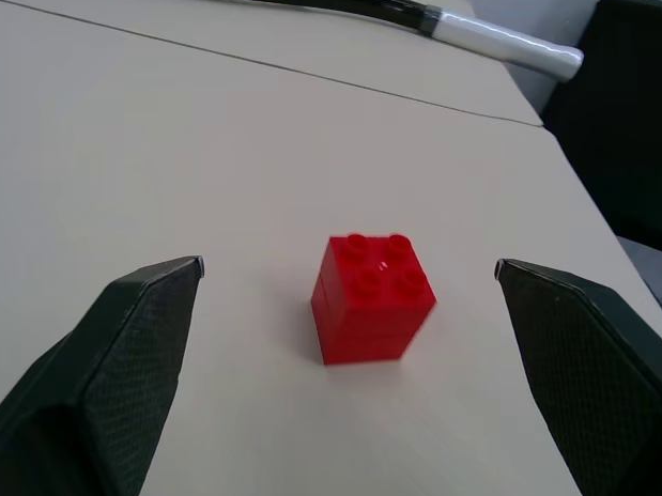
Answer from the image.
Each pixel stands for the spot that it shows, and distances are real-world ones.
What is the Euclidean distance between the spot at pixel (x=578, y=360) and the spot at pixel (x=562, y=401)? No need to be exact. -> The spot at pixel (x=578, y=360) and the spot at pixel (x=562, y=401) sit about 1 centimeter from each other.
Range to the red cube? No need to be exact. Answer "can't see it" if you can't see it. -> The red cube appears at a camera distance of 13 centimeters.
